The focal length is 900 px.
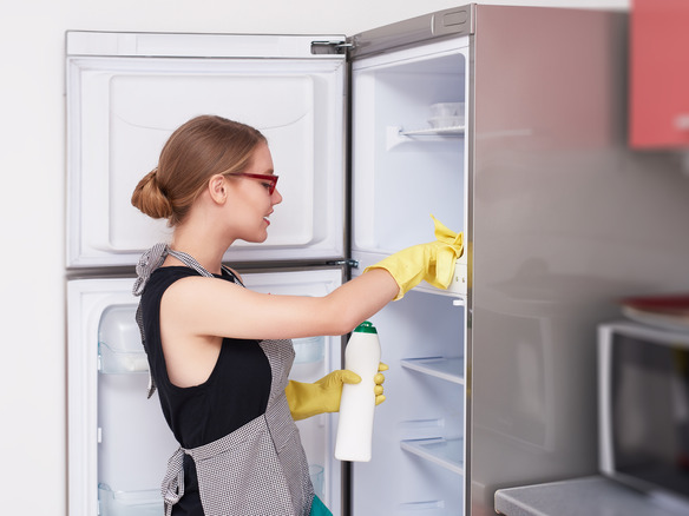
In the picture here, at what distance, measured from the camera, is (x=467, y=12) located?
5.64ft

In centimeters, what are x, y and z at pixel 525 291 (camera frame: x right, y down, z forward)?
(34, 6, 172)

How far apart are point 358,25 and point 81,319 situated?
1.09 m

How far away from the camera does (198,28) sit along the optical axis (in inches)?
91.9

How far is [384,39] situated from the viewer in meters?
2.08

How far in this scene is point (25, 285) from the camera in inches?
87.3

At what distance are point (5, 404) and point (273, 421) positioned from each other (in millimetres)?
801

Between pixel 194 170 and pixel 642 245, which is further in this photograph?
pixel 194 170

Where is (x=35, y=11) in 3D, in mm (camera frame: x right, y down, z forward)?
(-759, -608, 2189)

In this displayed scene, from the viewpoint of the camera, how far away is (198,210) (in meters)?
1.81

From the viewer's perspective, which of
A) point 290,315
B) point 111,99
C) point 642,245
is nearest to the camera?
point 642,245

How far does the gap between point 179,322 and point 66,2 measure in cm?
99

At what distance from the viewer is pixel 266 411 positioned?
1815 millimetres

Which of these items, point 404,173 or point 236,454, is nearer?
point 236,454

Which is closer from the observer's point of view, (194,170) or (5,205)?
(194,170)

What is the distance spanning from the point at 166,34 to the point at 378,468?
1.23 meters

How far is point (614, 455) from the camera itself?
1155 mm

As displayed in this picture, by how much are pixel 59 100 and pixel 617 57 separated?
150 cm

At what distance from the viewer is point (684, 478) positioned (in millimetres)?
1016

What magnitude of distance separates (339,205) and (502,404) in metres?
0.76

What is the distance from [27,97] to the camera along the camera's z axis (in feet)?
7.22

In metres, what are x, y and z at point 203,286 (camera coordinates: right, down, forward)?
(-0.26, 0.05, 1.68)

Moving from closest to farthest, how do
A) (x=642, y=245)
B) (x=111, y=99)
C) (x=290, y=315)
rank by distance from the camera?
(x=642, y=245), (x=290, y=315), (x=111, y=99)
